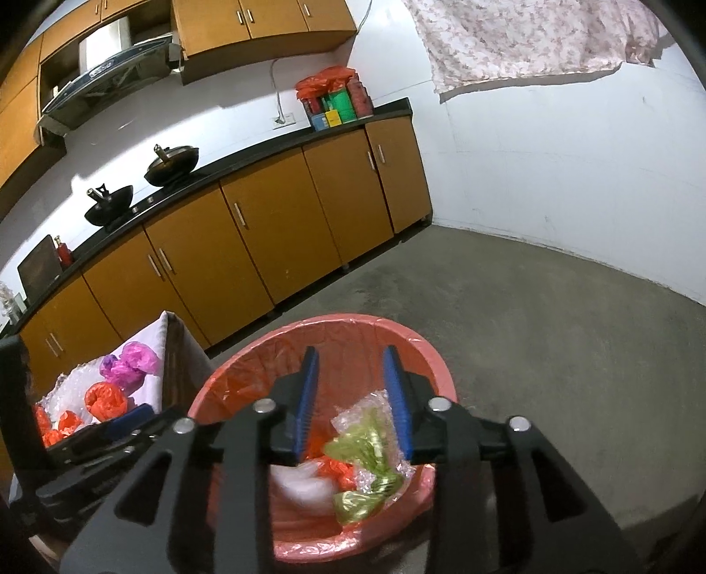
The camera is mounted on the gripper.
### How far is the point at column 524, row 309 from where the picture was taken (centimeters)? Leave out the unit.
82.4

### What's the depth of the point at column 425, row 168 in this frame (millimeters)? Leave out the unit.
1462

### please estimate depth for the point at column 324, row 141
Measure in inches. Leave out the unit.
44.5

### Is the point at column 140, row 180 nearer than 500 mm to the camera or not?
no

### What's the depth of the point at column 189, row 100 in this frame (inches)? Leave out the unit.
43.7

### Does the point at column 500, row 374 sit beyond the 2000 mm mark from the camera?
no

